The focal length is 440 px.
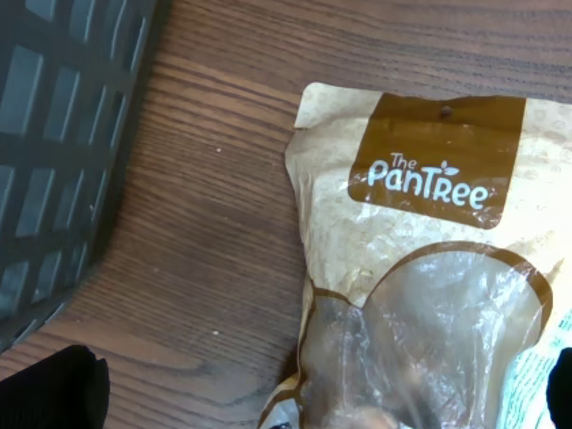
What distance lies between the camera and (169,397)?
10.52 inches

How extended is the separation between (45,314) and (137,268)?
70 mm

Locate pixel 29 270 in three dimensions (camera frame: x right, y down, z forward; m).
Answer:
(-0.097, 0.021, 0.173)

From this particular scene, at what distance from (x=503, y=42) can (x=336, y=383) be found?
19.7 cm

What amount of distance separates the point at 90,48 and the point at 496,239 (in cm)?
18.0

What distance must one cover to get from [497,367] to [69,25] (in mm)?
208

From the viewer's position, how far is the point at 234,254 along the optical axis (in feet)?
0.841

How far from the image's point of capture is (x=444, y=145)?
0.197 meters

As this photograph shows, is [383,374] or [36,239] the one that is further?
[383,374]

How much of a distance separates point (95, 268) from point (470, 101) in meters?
0.228

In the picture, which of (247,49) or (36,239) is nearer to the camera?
(36,239)

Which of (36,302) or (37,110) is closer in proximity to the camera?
(37,110)

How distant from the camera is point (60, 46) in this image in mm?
150

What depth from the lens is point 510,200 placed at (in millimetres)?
183

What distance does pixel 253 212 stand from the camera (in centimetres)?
25.4

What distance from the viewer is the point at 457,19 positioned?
0.233 m

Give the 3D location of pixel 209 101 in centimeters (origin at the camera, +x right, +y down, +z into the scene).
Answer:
(-4.3, -6.4, 25.4)

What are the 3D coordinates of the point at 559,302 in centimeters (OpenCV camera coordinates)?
(11.5, 3.7, 17.8)

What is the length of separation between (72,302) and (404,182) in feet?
0.680

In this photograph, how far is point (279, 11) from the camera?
0.806ft

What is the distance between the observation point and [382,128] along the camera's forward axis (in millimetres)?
213

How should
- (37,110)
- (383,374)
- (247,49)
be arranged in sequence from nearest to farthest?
1. (37,110)
2. (383,374)
3. (247,49)

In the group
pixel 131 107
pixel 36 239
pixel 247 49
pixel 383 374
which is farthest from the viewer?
pixel 247 49
